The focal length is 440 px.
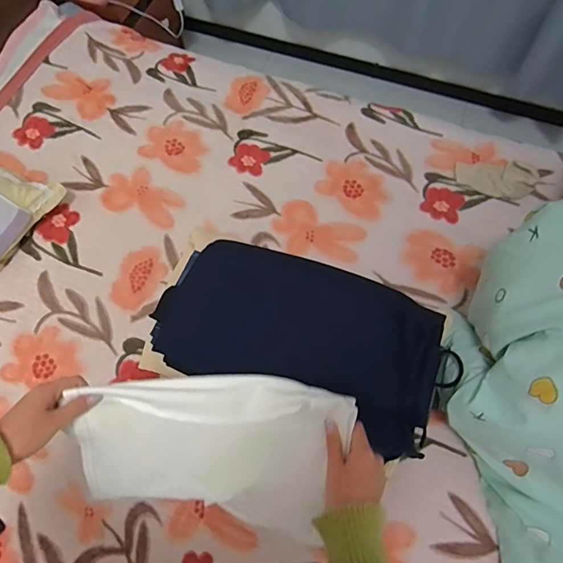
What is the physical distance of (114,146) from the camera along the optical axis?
106.0 centimetres

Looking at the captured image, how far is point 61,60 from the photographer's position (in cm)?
116.7

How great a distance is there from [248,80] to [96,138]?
0.422 metres

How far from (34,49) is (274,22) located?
34.89 inches

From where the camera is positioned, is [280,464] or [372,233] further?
[372,233]

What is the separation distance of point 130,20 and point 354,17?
2.461 ft

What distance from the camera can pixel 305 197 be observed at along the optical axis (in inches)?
39.58

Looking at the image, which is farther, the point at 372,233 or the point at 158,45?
the point at 158,45

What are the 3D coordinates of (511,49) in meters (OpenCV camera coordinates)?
(0.690, -0.695, 1.307)

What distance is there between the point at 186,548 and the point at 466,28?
5.119 ft

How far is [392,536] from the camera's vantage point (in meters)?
0.742

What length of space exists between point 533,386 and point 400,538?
38.1 centimetres

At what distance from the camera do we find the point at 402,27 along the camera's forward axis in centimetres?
146.2

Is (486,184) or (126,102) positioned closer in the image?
(486,184)

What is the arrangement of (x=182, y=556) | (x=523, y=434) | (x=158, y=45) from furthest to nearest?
(x=158, y=45) → (x=182, y=556) → (x=523, y=434)

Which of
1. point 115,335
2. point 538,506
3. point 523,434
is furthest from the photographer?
point 115,335

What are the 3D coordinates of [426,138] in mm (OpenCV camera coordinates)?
(356, -350, 1071)

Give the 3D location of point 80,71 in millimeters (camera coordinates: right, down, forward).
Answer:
(-533, -555, 1154)

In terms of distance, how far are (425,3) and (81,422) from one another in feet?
4.912

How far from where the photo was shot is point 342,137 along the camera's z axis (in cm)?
107.5

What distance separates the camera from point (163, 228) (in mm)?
989

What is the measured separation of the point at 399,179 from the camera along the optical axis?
1.021 metres

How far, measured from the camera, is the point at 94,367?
0.866 m
